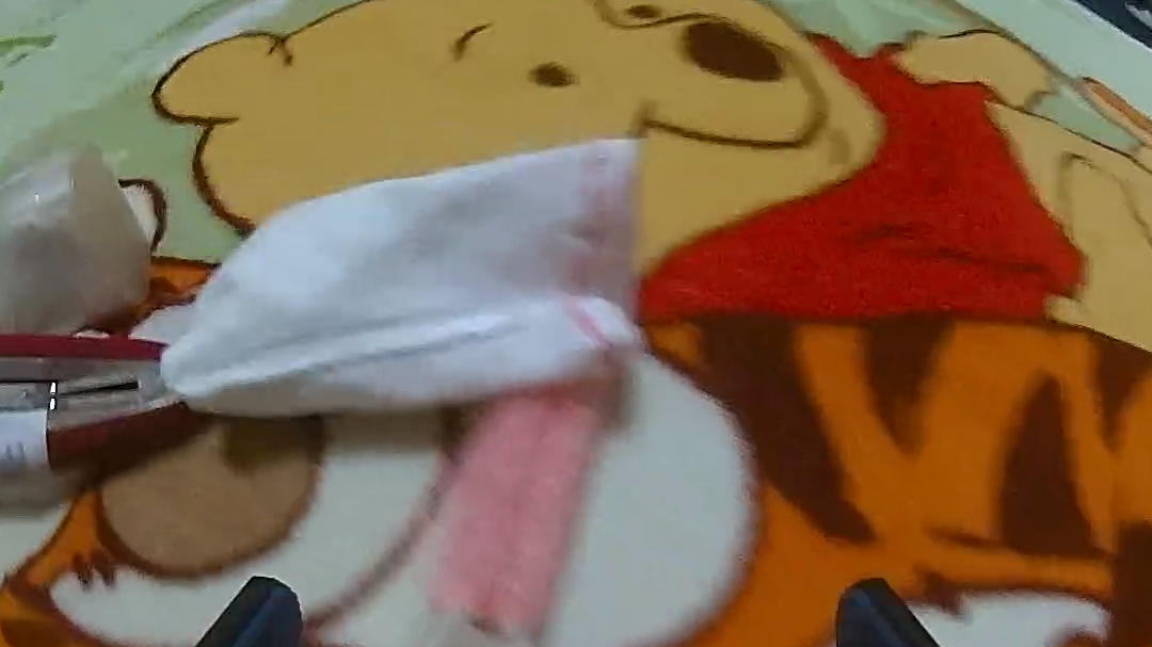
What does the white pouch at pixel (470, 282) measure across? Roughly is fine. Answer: About 55 mm.
